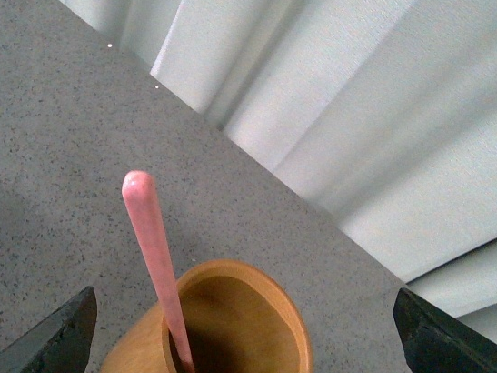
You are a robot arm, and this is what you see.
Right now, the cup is 0.120 m from the gripper tips.
